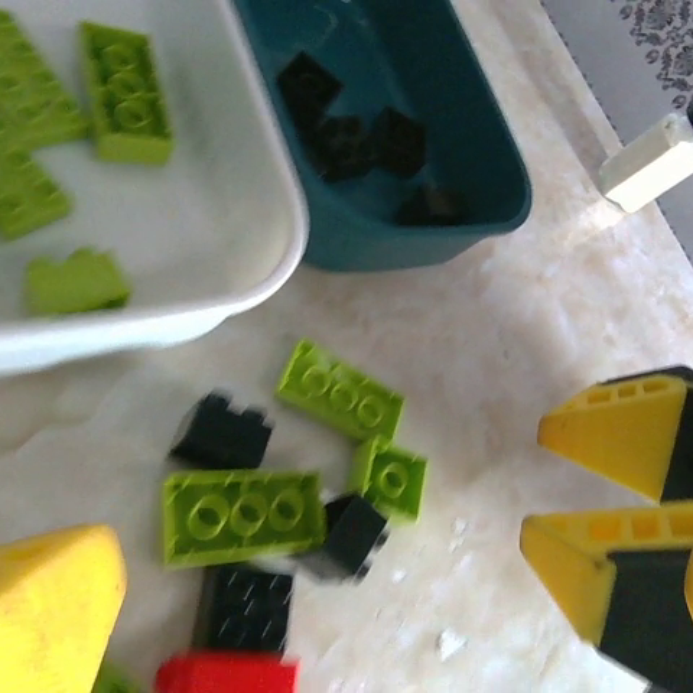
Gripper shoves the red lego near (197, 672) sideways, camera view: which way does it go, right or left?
Left.
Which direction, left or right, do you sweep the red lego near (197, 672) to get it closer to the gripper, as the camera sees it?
Right.
